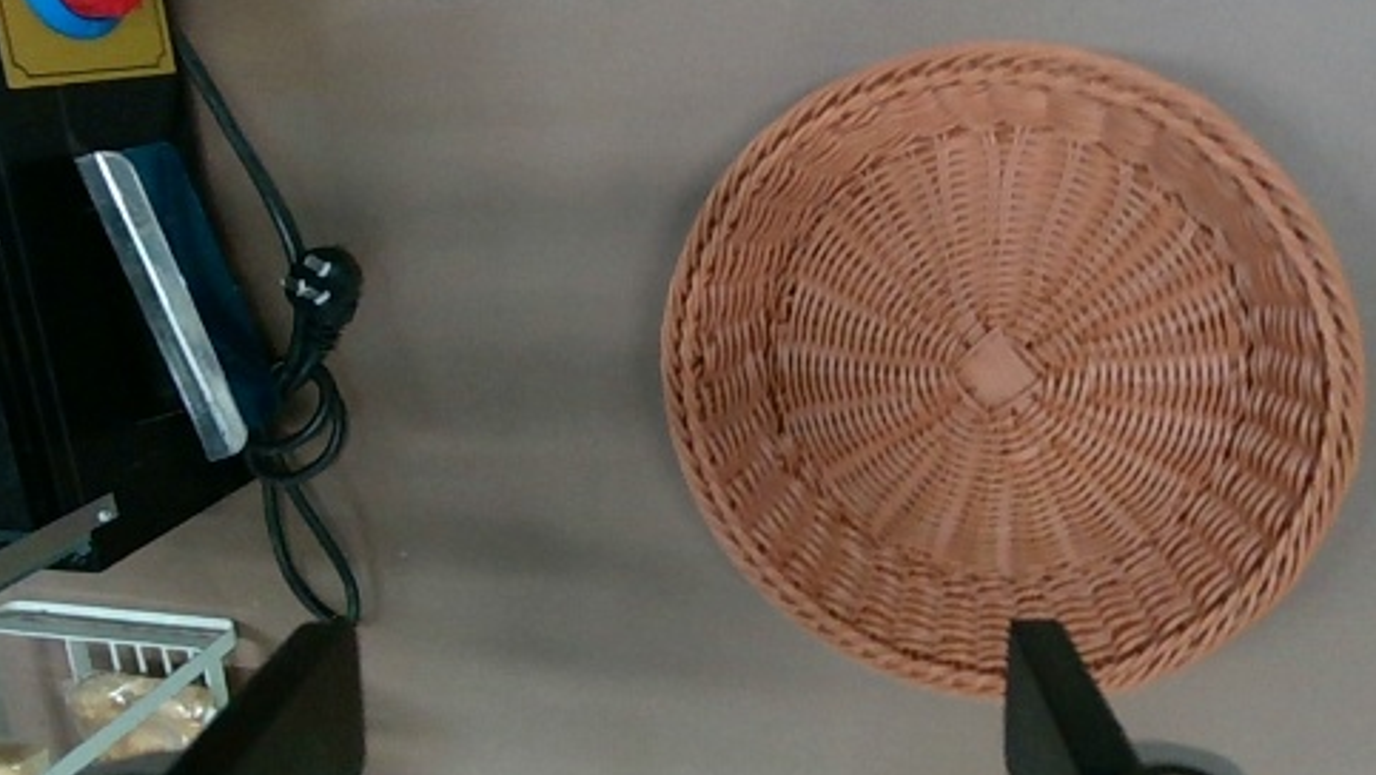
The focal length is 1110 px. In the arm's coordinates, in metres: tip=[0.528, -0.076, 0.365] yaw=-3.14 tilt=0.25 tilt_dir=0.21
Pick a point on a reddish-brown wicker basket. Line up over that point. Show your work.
Reddish-brown wicker basket: pixel (1015, 363)
Where the gripper would land: (960, 220)
Offset right in the image: about 0.026 m
Offset up in the image: about -0.065 m
Image right, in the arm's axes = (cos(yaw), sin(yaw)) = (cos(-3.14), sin(-3.14)) = (-1.000, -0.002)
Image up, in the arm's axes = (-sin(yaw), cos(yaw)) = (0.002, -1.000)
Move = offset right * image right + offset up * image up = 0.026 * (-1.000, -0.002) + (-0.065) * (0.002, -1.000) = (-0.026, 0.065) m
Target = tip + move = (0.528, -0.076) + (-0.026, 0.065) = (0.502, -0.011) m
Length of the move = sqrt((-0.026)^2 + 0.065^2) = 0.070 m
Lined up to begin with (within 0.02 m)? 0.070 >= 0.02, so no
